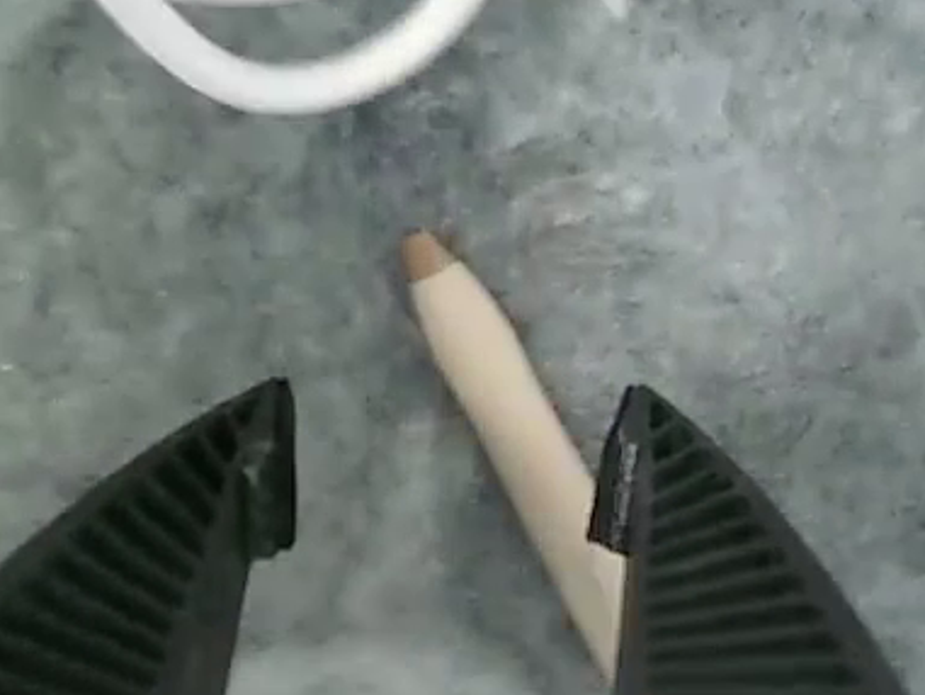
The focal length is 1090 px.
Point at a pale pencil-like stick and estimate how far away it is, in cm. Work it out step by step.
Position in the image: (496, 380)
Opposite edges: (492, 466), (562, 428)
Apparent size = √((562 − 492)² + (466 − 428)²) = 80 px
Real size ≈ 1.1 cm
Depth = focal length × real size / apparent size = 1090 × 1.1 / 80 = 15.0 cm
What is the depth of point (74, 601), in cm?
9.4
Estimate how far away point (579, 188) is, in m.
0.154
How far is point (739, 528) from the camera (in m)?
0.104
